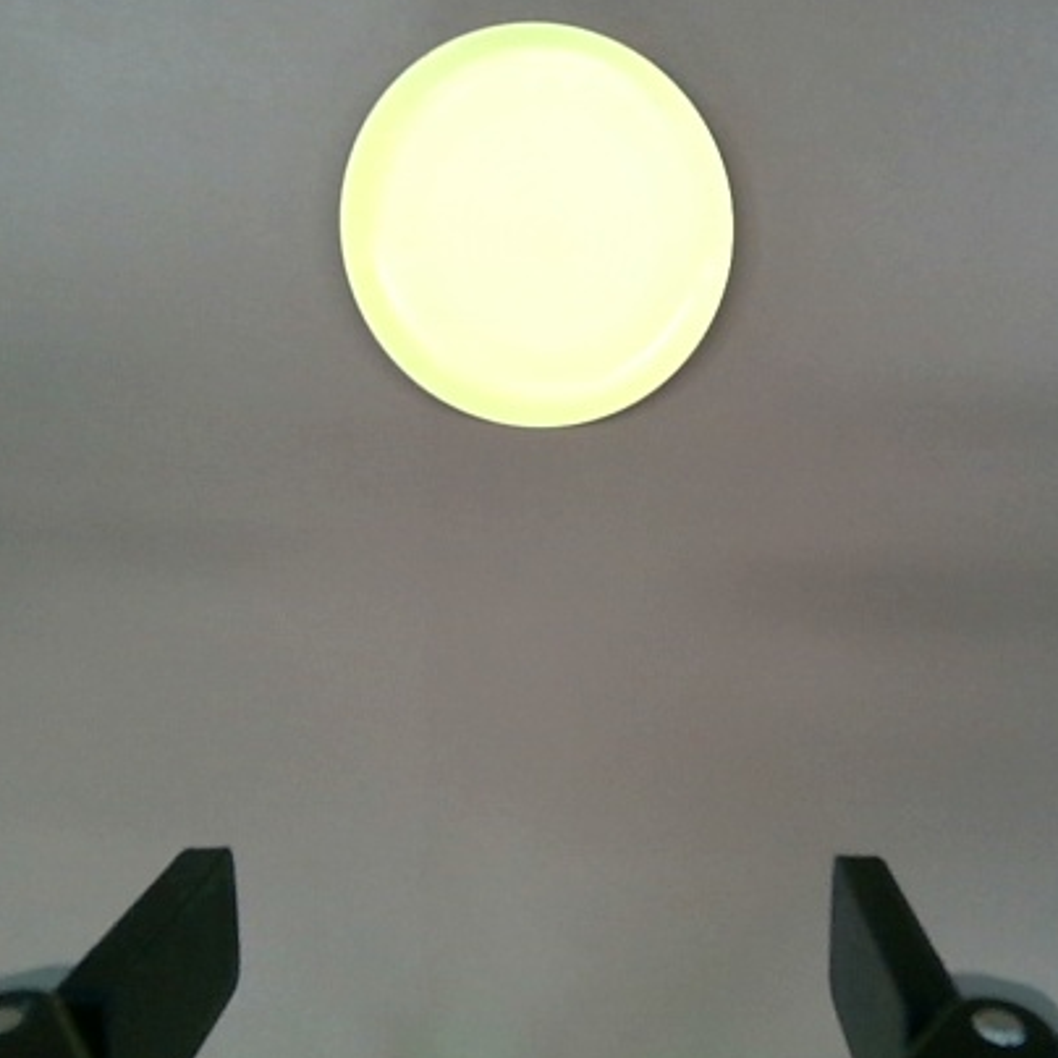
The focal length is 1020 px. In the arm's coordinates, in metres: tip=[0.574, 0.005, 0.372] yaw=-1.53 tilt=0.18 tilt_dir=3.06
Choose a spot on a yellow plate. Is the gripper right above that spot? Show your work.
Yellow plate: at (538, 200)
Spot straight below the gripper: (598, 420)
Error right in the image ~ -0.027 m
Error up in the image ~ 0.108 m
Image right, in the arm's axes = (cos(yaw), sin(yaw)) = (cos(-1.53), sin(-1.53)) = (0.041, -0.999)
Image up, in the arm's axes = (-sin(yaw), cos(yaw)) = (0.999, 0.041)
Move = error right * image right + error up * image up = -0.027 * (0.041, -0.999) + 0.108 * (0.999, 0.041) = (0.107, 0.031) m
New position = tip + move = (0.574, 0.005) + (0.107, 0.031) = (0.681, 0.036) m
Distance to move = sqrt(0.107**2 + 0.031**2) = 0.111 m
Lined up (within 0.02 m)? 0.111 >= 0.02, so no
